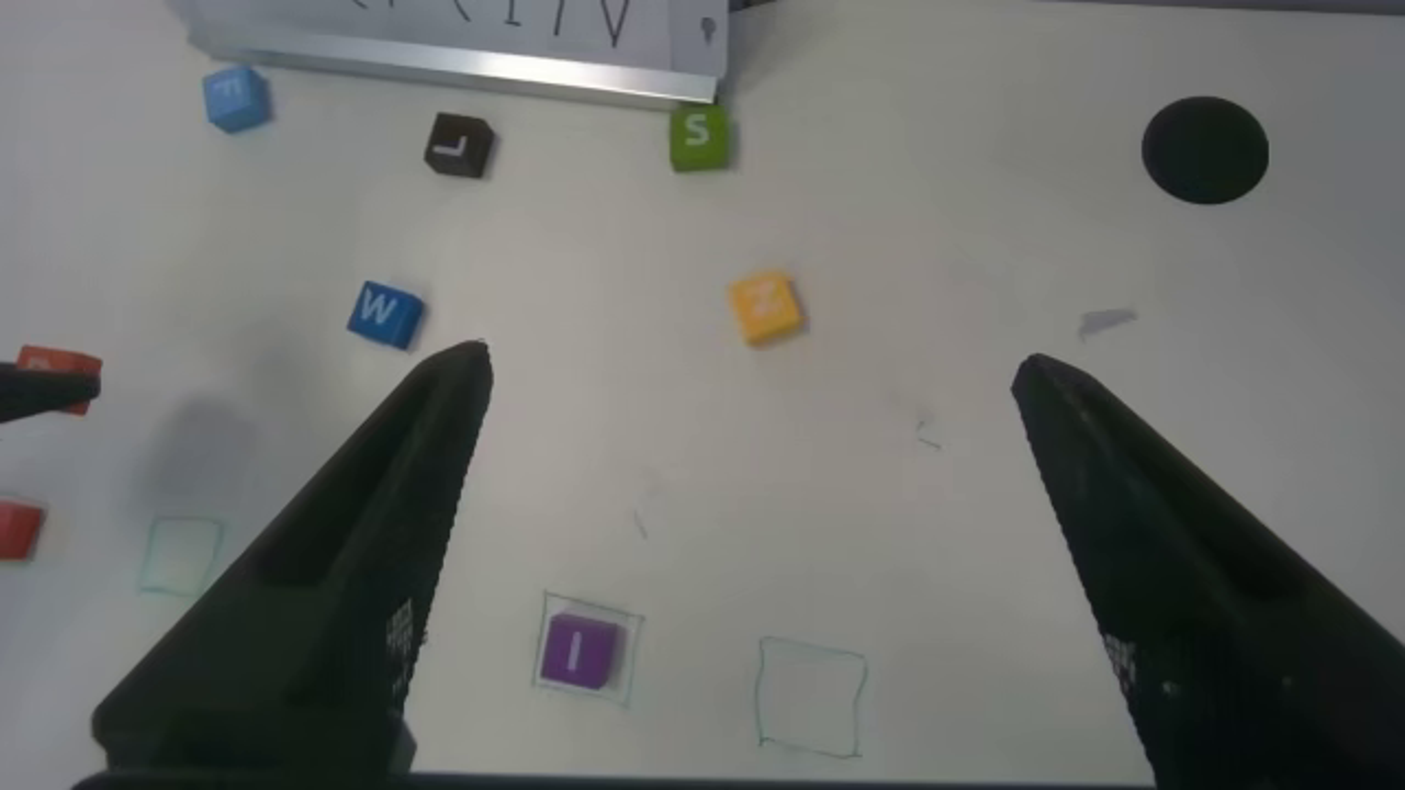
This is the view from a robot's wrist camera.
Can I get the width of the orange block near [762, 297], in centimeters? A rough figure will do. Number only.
3
